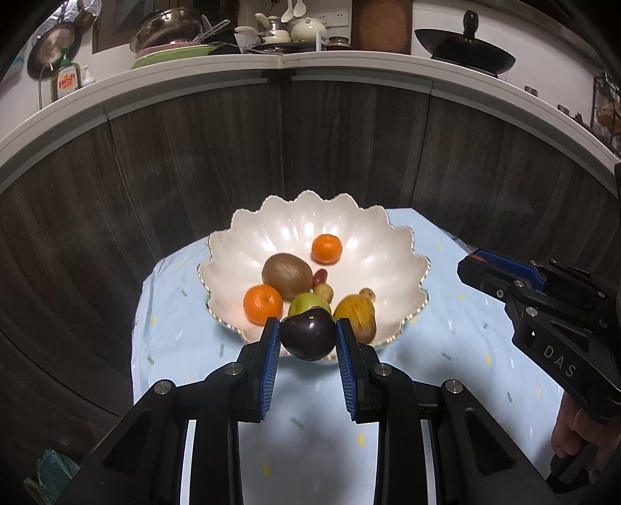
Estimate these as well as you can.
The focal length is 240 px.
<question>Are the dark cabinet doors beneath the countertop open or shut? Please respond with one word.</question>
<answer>Shut</answer>
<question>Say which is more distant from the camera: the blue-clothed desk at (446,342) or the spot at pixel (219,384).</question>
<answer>blue-clothed desk at (446,342)</answer>
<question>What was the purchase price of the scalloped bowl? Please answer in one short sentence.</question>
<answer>The purchase price of the bowl cannot be determined from the photo.</answer>
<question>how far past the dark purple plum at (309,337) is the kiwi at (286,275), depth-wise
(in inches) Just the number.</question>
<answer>6.7</answer>
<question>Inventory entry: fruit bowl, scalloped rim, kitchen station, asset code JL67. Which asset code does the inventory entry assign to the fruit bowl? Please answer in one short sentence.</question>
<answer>The asset code assigned to the fruit bowl is JL67.</answer>
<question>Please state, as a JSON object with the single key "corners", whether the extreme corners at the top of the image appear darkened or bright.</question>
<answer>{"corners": "darkened"}</answer>
